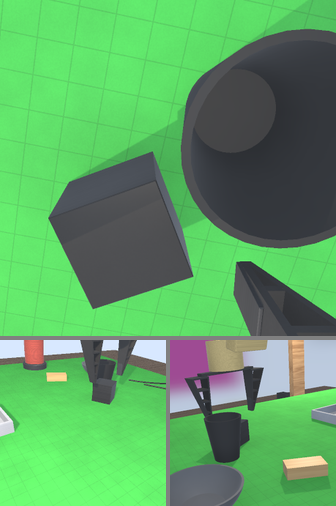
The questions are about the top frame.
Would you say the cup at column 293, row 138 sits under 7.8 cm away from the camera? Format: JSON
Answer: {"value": false}
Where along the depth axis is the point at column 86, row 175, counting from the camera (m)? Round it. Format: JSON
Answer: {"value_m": 0.20}
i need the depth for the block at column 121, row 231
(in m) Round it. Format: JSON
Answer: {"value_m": 0.16}
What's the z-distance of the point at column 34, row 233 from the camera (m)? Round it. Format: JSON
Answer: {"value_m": 0.21}
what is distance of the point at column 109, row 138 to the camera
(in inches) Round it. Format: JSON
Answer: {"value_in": 8}
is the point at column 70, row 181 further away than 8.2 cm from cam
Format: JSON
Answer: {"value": true}
